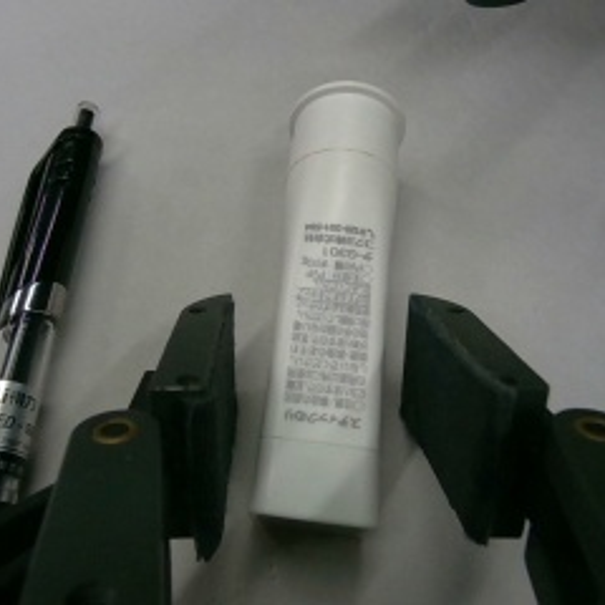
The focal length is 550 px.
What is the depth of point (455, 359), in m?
0.078
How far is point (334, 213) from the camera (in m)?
0.105
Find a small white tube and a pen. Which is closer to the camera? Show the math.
Small white tube: at (316, 482), depth: about 8.4 cm
Pen: at (31, 296), depth: about 11.2 cm
Depths: 8.4 < 11.2
Closer to the camera: small white tube
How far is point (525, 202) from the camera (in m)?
0.138
